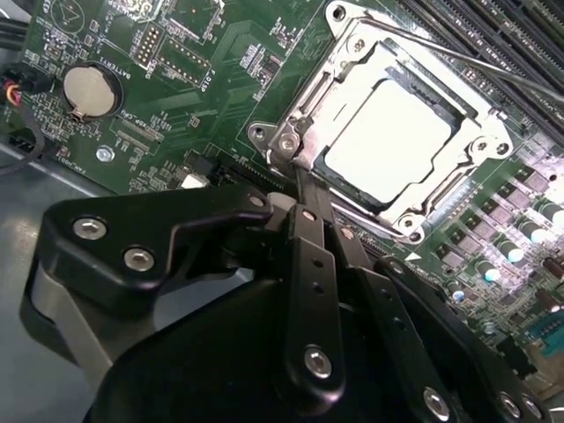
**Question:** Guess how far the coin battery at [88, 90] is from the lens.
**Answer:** 0.141 m

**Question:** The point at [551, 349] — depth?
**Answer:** 0.204 m

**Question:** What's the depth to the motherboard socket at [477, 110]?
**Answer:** 0.149 m

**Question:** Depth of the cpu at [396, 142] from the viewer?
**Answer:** 0.149 m

